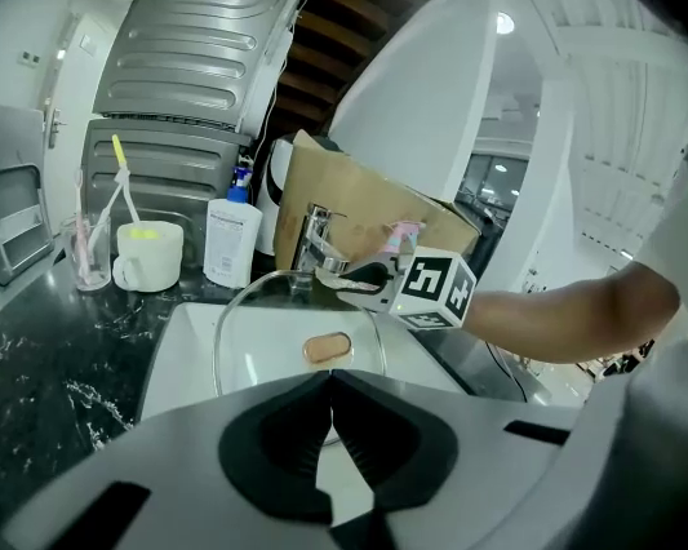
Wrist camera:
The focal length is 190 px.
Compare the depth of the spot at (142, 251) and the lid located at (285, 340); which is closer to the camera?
The spot at (142, 251).
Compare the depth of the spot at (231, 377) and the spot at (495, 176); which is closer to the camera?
The spot at (231, 377).
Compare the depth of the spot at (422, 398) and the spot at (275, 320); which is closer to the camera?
The spot at (422, 398).
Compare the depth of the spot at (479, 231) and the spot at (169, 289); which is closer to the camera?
The spot at (169, 289).
